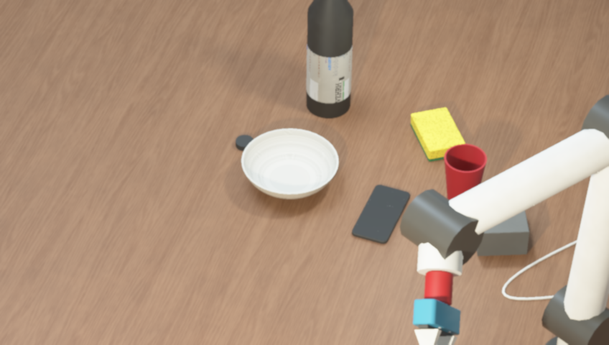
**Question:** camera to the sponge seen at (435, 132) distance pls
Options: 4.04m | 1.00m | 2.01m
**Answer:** 4.04m

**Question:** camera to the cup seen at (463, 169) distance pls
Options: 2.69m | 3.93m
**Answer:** 3.93m

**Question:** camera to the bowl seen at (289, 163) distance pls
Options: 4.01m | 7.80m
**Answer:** 4.01m

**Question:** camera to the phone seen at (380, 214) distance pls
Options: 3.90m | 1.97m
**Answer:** 3.90m

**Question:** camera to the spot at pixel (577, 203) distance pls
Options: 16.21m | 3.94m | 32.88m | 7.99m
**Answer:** 3.94m

